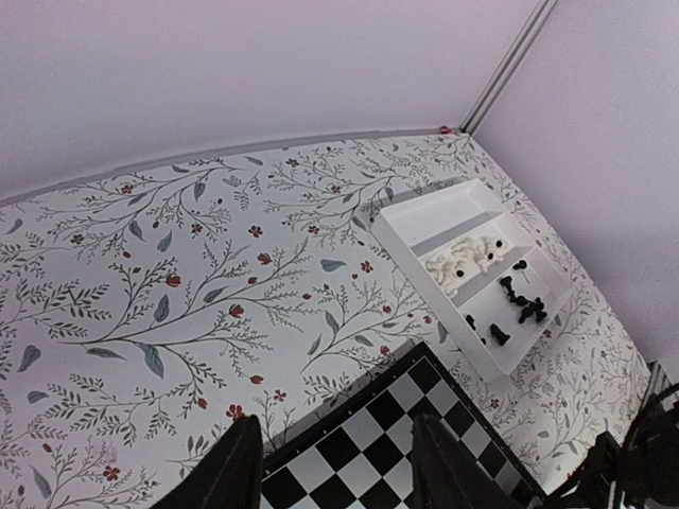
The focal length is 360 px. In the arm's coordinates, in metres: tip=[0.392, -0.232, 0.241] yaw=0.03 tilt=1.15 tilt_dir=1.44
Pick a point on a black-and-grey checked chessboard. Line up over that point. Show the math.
Black-and-grey checked chessboard: pixel (350, 461)
Spot straight below the gripper: (246, 470)
Offset right in the picture ≈ 0.089 m
Offset up in the picture ≈ 0.012 m
Picture right, in the arm's axes = (cos(yaw), sin(yaw)) = (cos(0.03), sin(0.03)) = (1.000, 0.030)
Picture up, in the arm's axes = (-sin(yaw), cos(yaw)) = (-0.030, 1.000)
Move = offset right * picture right + offset up * picture up = 0.089 * (1.000, 0.030) + 0.012 * (-0.030, 1.000) = (0.089, 0.015) m
Target = tip + move = (0.392, -0.232) + (0.089, 0.015) = (0.481, -0.217) m
Distance to move = sqrt(0.089^2 + 0.015^2) = 0.090 m
Lined up before moving (within 0.02 m)? 0.090 >= 0.02, so no
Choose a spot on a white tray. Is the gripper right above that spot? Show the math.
White tray: pixel (414, 228)
Spot straight below the gripper: (246, 470)
Offset right in the picture ≈ 0.194 m
Offset up in the picture ≈ 0.321 m
Picture right, in the arm's axes = (cos(yaw), sin(yaw)) = (cos(0.03), sin(0.03)) = (1.000, 0.030)
Picture up, in the arm's axes = (-sin(yaw), cos(yaw)) = (-0.030, 1.000)
Move = offset right * picture right + offset up * picture up = 0.194 * (1.000, 0.030) + 0.321 * (-0.030, 1.000) = (0.184, 0.327) m
Target = tip + move = (0.392, -0.232) + (0.184, 0.327) = (0.576, 0.095) m
Distance to move = sqrt(0.184^2 + 0.327^2) = 0.375 m
Lined up (within 0.02 m)? 0.375 >= 0.02, so no
